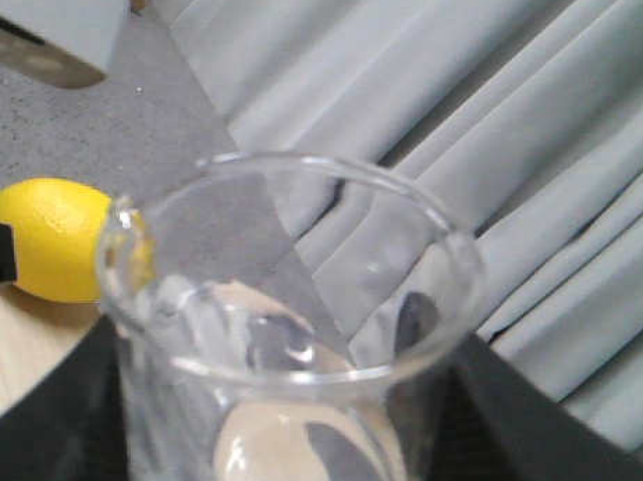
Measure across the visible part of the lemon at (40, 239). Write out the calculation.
True size ≈ 6.2 cm
Edges: (34, 293), (47, 179)
Size in the image = √((47 − 34)² + (293 − 179)²) = 115 px
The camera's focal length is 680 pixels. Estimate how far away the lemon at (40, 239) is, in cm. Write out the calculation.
Distance from the camera = focal length × true size ÷ size in the image = 680 × 6.2 ÷ 115 = 36.7 cm
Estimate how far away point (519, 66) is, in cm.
62.8
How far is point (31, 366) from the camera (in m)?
0.35
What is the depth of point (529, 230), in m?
0.59
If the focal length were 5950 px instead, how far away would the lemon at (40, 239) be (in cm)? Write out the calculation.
Distance from the camera = focal length × true size ÷ size in the image = 5950 × 6.2 ÷ 115 = 320.8 cm
